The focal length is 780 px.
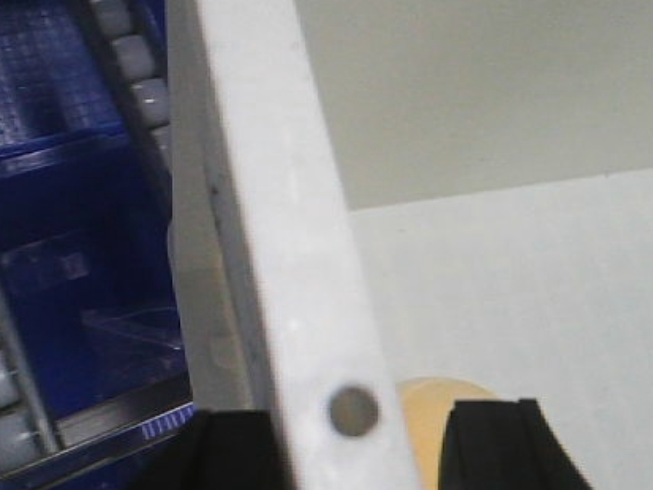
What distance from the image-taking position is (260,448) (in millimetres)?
95

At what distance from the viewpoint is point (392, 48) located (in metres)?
0.260

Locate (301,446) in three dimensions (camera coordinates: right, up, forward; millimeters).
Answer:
(-3, -22, 84)

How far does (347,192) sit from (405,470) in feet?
0.850

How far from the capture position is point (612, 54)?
29.2 centimetres

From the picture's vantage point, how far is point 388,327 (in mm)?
331

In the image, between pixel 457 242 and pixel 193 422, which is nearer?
pixel 193 422

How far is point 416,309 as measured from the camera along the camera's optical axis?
336 millimetres

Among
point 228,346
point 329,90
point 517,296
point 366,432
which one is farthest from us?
point 517,296

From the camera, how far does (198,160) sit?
0.636 ft

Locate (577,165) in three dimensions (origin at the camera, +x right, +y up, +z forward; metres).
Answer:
(0.119, 0.038, 0.365)

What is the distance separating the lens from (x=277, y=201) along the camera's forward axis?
9.6 centimetres

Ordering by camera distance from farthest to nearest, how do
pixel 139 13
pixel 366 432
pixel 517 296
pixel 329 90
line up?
pixel 139 13
pixel 517 296
pixel 329 90
pixel 366 432

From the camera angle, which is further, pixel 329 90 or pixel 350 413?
pixel 329 90

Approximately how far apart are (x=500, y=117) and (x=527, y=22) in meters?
0.057

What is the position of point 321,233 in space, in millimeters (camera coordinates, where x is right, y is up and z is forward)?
(-1, 1, 95)

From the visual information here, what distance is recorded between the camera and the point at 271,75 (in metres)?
0.103

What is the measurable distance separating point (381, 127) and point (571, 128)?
91mm

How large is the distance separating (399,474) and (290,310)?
2.2cm

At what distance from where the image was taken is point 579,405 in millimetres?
330

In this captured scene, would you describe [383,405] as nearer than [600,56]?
Yes

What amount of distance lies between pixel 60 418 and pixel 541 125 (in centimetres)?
29.5
